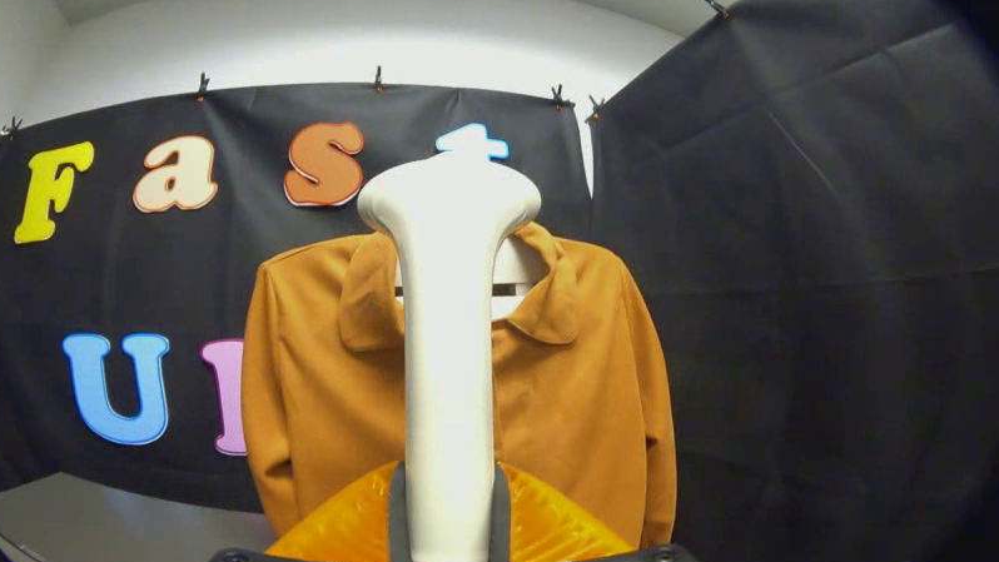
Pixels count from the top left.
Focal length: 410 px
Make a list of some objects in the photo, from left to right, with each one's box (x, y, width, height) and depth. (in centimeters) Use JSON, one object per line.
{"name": "pink letter", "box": [202, 338, 45, 118], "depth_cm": 80.7}
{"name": "orange-brown collared shirt", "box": [242, 223, 434, 325], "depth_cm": 38.7}
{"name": "orange letter S", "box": [284, 121, 80, 86], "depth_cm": 95.7}

